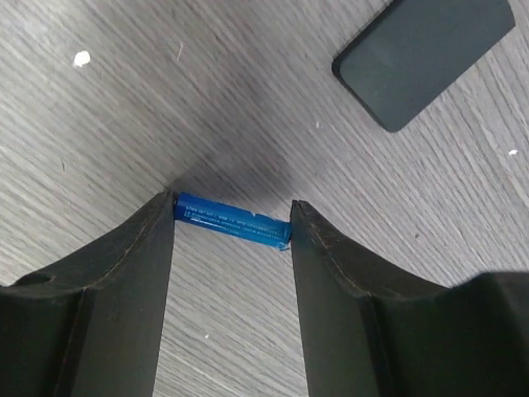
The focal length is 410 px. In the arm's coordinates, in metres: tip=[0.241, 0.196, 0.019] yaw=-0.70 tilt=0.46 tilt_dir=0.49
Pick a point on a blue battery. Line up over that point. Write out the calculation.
Blue battery: pixel (231, 223)
Going straight down, the gripper lands at: (232, 204)
Error right in the picture ≈ -0.002 m
Error up in the picture ≈ -0.001 m
Picture right, in the arm's axes = (cos(yaw), sin(yaw)) = (cos(-0.70), sin(-0.70)) = (0.765, -0.644)
Picture up, in the arm's axes = (-sin(yaw), cos(yaw)) = (0.644, 0.765)
Move = error right * picture right + error up * picture up = -0.002 * (0.765, -0.644) + (-0.001) * (0.644, 0.765) = (-0.002, 0.001) m
Goal = tip + move = (0.241, 0.196) + (-0.002, 0.001) = (0.239, 0.197) m
Length of the move = sqrt((-0.002)^2 + 0.001^2) = 0.002 m
Lined up before the move (within 0.02 m)? 0.002 < 0.02, so yes
